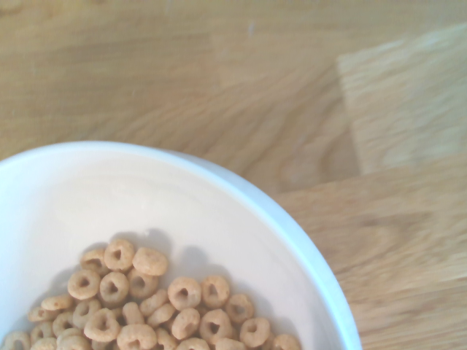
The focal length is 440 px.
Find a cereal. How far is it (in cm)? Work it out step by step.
Position in the image: (184, 291)
Edges: (168, 293), (201, 293)
Size in the image = 201 − 168 = 33 px
Physical size ≈ 1.3 cm
Distance = focal length × physical size ÷ size in the image = 440 × 1.3 ÷ 33 = 17.3 cm
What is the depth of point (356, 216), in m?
0.184
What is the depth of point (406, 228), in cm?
18.2
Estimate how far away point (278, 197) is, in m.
0.188
